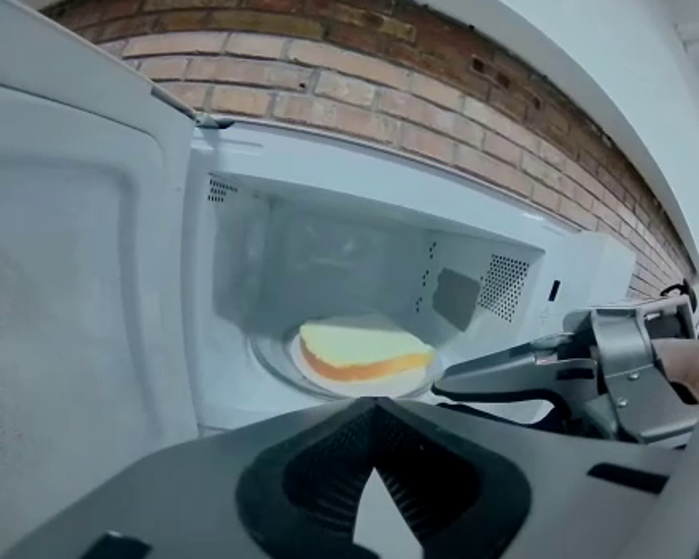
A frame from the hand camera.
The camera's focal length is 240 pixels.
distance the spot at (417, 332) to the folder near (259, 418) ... not in frame
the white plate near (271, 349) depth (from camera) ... 27.1 centimetres
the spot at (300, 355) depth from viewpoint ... 27.4 centimetres
